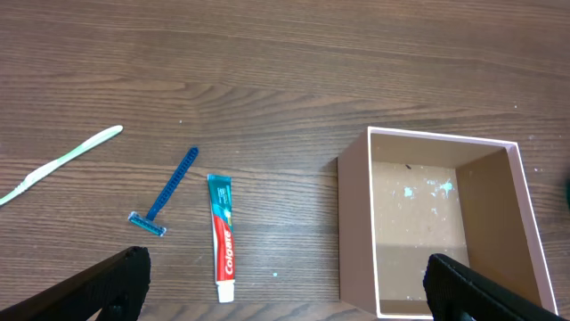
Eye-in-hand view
Q: Where along the depth axis is the toothpaste tube located at (218, 182), counting from the camera? Measure in cm.
A: 35.4 cm
Q: Which one is less far from the gripper tips: the blue razor located at (141, 221) or the pale green toothbrush located at (109, 133)?
A: the blue razor
Q: Which way, and how far, should the hand shift sideways to be centered on the toothpaste tube located at (218, 182)? Measure in cm.
A: 8.2 cm left
